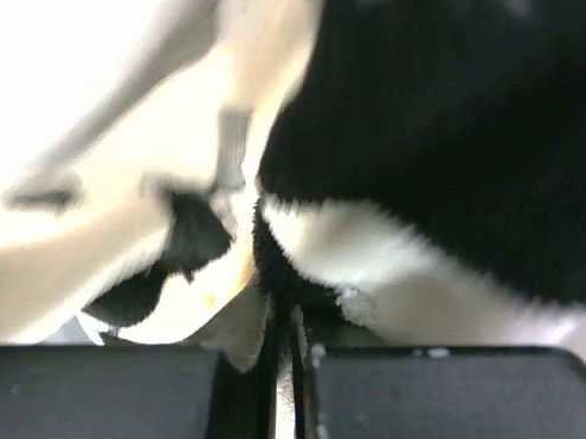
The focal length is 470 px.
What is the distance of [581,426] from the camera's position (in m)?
0.03

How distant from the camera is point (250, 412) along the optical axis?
0.05 m

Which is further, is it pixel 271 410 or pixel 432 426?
pixel 271 410

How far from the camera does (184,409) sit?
0.03 meters

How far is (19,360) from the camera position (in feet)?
0.11

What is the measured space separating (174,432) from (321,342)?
0.05m

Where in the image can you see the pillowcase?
(449, 146)

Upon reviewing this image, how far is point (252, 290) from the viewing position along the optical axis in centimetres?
10.9

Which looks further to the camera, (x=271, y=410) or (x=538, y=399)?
(x=271, y=410)

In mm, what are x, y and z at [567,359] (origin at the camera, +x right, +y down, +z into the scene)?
(20, 10, 34)

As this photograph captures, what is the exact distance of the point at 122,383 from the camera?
33 mm

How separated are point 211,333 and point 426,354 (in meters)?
0.06

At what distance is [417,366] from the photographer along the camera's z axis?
3.4 centimetres

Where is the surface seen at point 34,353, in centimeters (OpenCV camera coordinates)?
(-1.9, 1.0, 3.5)

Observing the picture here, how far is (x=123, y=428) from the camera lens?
3.1 cm

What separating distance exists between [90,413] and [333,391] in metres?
0.02

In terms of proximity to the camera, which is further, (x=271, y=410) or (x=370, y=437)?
(x=271, y=410)
